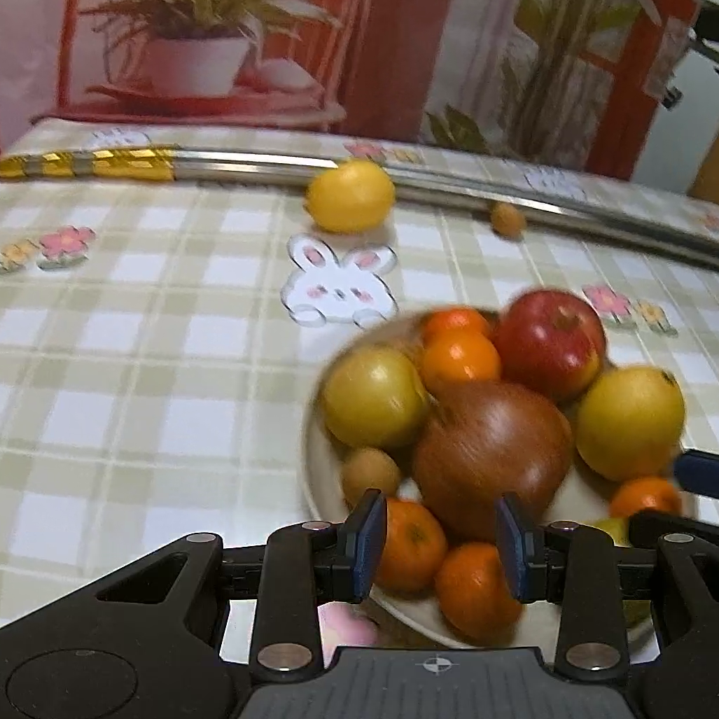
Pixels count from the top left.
the lemon width: 6 centimetres
camera proximity the lemon vs the fruit plate: The fruit plate
distance between the desk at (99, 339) and the lemon at (351, 196): 18 centimetres
